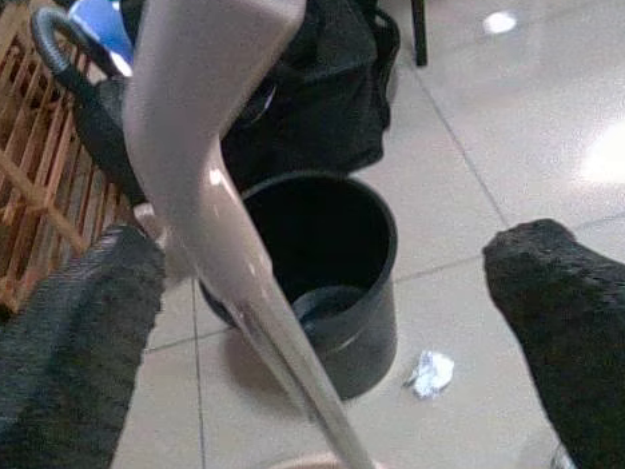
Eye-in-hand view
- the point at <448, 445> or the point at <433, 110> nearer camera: The point at <448, 445>.
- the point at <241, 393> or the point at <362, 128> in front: The point at <241, 393>.
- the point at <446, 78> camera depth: 116.5 cm.
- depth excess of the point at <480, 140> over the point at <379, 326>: 34.1 cm.
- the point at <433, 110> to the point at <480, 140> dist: 13.1 cm.
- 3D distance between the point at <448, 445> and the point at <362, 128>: 54.9 cm.
